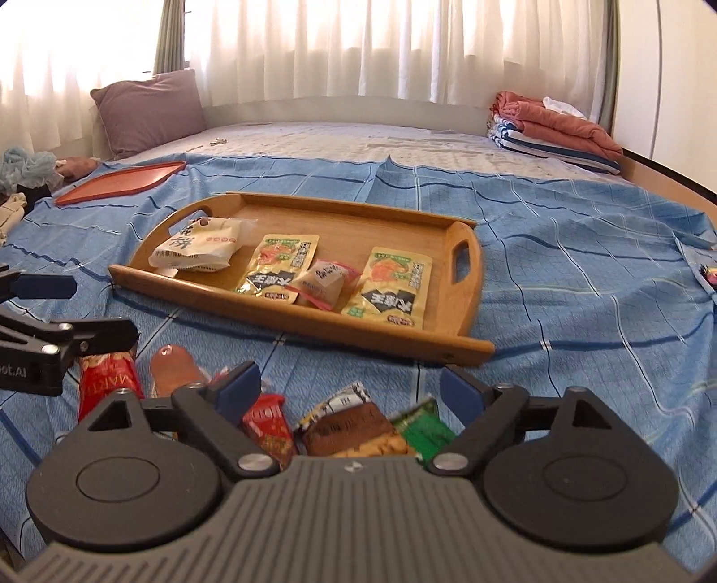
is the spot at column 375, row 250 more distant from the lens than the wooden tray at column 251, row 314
Yes.
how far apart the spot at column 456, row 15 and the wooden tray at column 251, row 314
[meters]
The Euclidean distance from the spot at column 456, row 15 to the wooden tray at column 251, row 314 measures 1.647 meters.
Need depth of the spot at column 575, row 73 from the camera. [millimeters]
The spot at column 575, row 73 is at a depth of 1159 millimeters.
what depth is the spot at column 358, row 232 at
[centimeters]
The spot at column 358, row 232 has a depth from the camera of 41.0 centimeters.
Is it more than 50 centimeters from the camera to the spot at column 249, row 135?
Yes.
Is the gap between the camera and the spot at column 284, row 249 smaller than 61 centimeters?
Yes.
